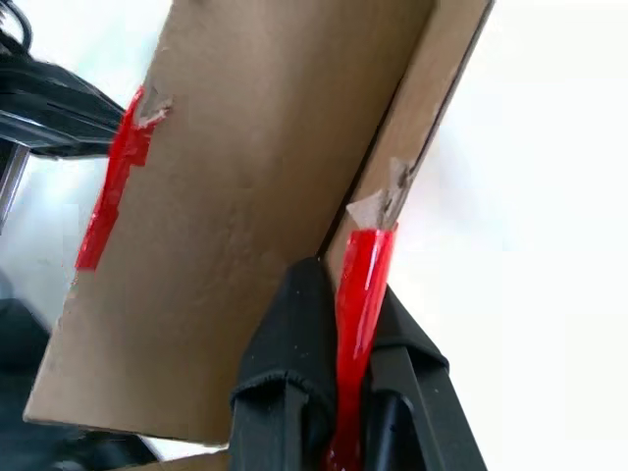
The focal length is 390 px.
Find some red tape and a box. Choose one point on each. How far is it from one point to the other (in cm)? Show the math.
Red tape: at (131, 141), depth ≈ 7.5 cm
Box: at (301, 98), depth ≈ 10.4 cm
Difference across the image ≈ 3.8 cm
Depth difference = 10.4 - 7.5 = 2.9 cm
Straight-line distance = sqrt(difference across the image^2 + depth difference^2) = sqrt(3.8^2 + 2.9^2) = 4.8 cm
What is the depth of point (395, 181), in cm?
6.3
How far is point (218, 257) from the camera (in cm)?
9.7
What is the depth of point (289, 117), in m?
0.103
